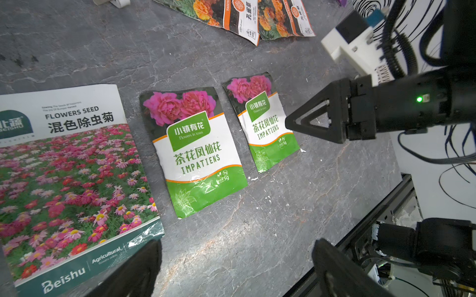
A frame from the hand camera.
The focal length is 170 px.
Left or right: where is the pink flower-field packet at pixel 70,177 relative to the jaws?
Left.
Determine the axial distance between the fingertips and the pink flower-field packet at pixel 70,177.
68 mm.
